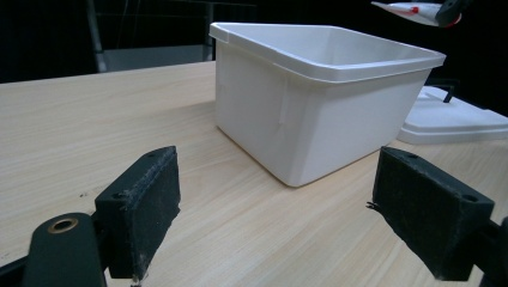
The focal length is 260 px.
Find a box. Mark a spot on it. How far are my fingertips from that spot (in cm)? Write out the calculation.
Where the fingertips would meet: pixel (276, 160), depth ≈ 11.4 cm
Box: pixel (320, 84), depth ≈ 20.6 cm
Forward = object depth - fingertip depth = 20.6 - 11.4 = 9.2 cm
Right of the fingertips ≈ 4.3 cm
Down from the fingertips ≈ -5.5 cm
Straight-line distance = √(forward² + right² + down²) = √(9.2² + 4.3² + (-5.5)²) = 11.5 cm
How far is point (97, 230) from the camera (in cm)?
6.3
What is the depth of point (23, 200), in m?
0.219
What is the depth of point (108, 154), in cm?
28.3
